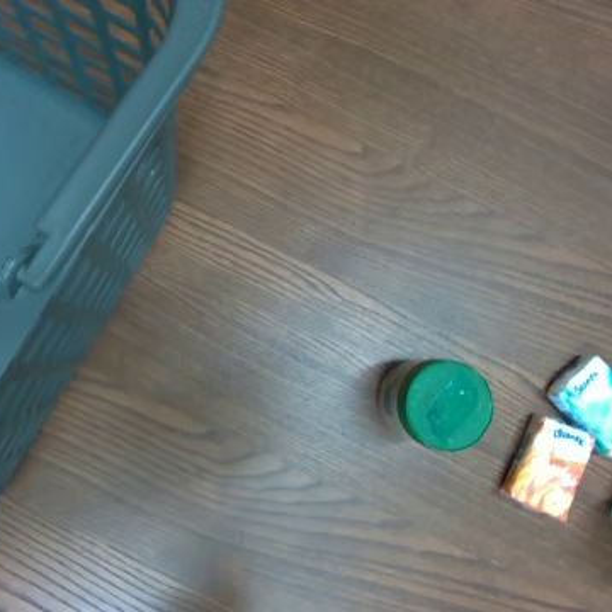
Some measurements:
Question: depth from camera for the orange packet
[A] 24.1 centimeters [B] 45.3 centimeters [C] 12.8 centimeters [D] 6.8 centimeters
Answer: B

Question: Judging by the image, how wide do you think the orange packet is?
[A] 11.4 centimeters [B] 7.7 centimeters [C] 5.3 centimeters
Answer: C

